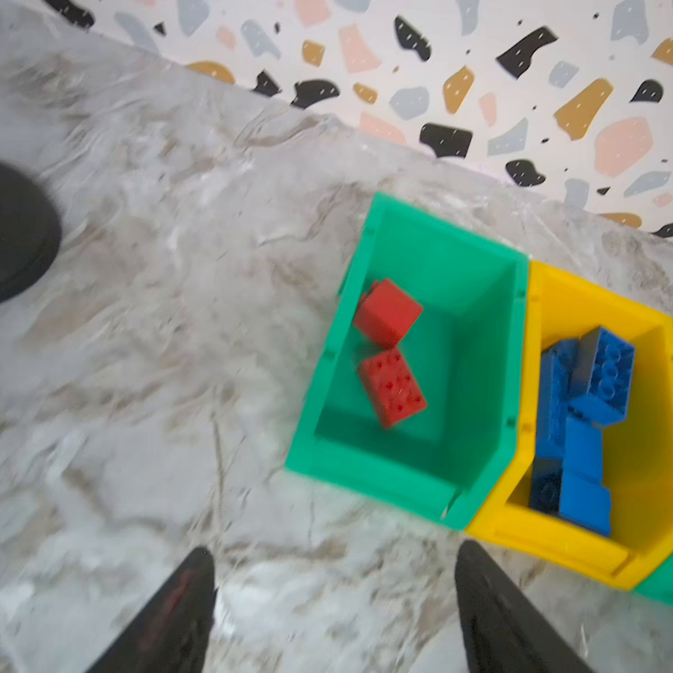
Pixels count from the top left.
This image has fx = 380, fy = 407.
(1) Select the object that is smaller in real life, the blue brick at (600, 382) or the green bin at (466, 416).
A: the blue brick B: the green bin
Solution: A
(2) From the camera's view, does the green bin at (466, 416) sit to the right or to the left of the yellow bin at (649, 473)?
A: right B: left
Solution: B
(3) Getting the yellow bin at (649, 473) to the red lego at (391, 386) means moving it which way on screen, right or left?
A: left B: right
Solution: A
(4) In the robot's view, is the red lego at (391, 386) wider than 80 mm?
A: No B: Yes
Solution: A
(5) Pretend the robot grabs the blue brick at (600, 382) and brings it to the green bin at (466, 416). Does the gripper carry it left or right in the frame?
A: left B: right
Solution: A
